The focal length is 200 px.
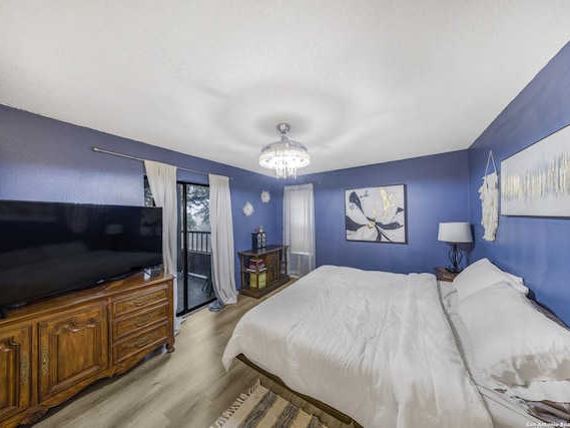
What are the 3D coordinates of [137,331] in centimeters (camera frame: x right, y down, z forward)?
(-140, 112, 199)

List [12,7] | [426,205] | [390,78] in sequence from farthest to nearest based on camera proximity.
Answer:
[426,205] → [390,78] → [12,7]

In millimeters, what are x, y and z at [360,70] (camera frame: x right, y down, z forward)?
(495, -933, 1301)

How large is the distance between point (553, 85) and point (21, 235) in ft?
12.4

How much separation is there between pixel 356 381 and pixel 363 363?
104mm

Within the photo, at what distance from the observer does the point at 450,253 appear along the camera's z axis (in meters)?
3.02

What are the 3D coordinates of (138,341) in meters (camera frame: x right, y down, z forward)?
(-1.39, 1.22, 1.99)

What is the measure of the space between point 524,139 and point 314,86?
1.67m

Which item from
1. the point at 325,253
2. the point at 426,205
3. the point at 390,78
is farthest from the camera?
the point at 325,253

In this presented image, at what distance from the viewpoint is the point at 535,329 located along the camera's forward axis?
3.18 ft

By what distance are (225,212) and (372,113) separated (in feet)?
8.49

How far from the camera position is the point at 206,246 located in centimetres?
382

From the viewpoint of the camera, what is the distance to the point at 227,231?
11.4ft

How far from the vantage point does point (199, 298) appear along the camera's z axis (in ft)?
11.4

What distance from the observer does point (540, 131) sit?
1.32 meters

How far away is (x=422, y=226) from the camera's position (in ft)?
10.6

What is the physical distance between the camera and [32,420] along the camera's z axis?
58.4 inches

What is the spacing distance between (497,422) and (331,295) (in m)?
1.37

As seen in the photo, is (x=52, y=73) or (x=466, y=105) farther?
(x=466, y=105)

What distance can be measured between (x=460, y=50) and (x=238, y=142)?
7.03 ft

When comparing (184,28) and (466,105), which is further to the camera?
(466,105)

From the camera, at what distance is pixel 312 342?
54.6 inches

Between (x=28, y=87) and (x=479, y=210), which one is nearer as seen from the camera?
(x=28, y=87)
